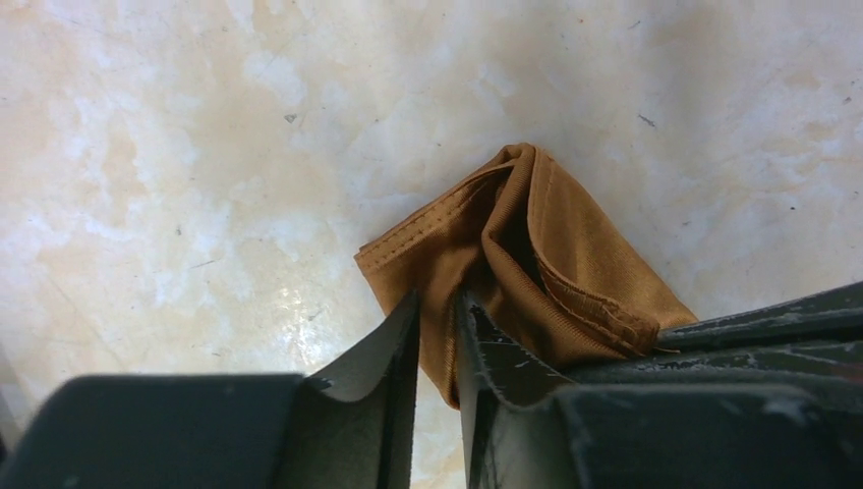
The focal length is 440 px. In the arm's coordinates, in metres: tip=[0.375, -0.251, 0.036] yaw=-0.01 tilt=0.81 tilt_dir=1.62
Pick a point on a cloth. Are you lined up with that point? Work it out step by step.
Cloth: pixel (513, 236)
Going straight down, the gripper lands at: (438, 301)
Error right in the image ≈ 0.023 m
Error up in the image ≈ 0.022 m
Image right, in the arm's axes = (cos(yaw), sin(yaw)) = (cos(-0.01), sin(-0.01)) = (1.000, -0.010)
Image up, in the arm's axes = (-sin(yaw), cos(yaw)) = (0.010, 1.000)
Move = error right × image right + error up × image up = 0.023 × (1.000, -0.010) + 0.022 × (0.010, 1.000) = (0.023, 0.022) m
New position = tip + move = (0.375, -0.251) + (0.023, 0.022) = (0.398, -0.229) m
Distance to move = √(0.023² + 0.022²) = 0.032 m
Lined up (within 0.02 m)? 0.032 ≥ 0.02, so no
